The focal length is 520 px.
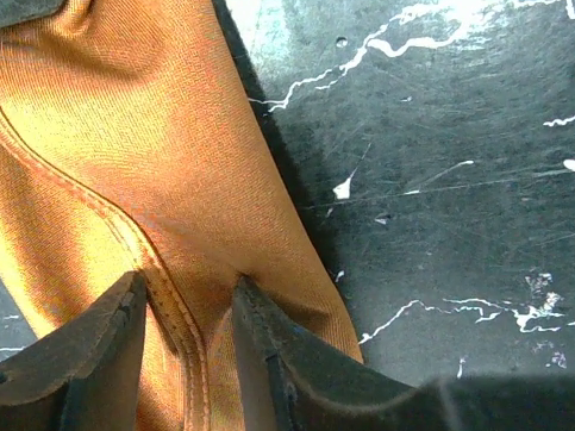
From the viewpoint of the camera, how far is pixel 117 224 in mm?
138

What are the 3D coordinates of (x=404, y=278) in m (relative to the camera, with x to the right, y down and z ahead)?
(0.032, 0.017, 0.151)

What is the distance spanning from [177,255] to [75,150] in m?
0.04

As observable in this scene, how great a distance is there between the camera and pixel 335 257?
15.0 centimetres

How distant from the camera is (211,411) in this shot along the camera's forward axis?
15.4 centimetres

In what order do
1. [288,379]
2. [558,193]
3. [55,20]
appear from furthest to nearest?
1. [558,193]
2. [55,20]
3. [288,379]

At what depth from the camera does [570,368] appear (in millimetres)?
157

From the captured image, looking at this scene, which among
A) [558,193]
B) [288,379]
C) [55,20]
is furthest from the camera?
[558,193]

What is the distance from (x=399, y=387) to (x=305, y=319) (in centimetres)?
6.9

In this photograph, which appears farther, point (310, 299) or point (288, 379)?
point (310, 299)

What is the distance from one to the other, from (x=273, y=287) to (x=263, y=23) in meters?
0.07

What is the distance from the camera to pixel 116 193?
0.437 ft

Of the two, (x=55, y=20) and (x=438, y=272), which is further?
(x=438, y=272)

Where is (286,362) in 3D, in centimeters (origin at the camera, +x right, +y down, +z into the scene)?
(0.0, 2.4, 8.4)

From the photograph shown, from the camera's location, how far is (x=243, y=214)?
0.13 m

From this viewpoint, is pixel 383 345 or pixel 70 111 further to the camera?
pixel 383 345

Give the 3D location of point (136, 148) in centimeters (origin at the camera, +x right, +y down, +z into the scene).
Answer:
(-3.8, -1.7, 12.6)

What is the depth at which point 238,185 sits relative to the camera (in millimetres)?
130

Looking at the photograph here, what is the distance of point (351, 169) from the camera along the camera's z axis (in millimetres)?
141

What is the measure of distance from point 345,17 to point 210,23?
33 mm

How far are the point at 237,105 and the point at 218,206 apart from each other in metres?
0.03

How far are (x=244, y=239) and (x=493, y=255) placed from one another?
0.07m

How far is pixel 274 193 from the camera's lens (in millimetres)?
132
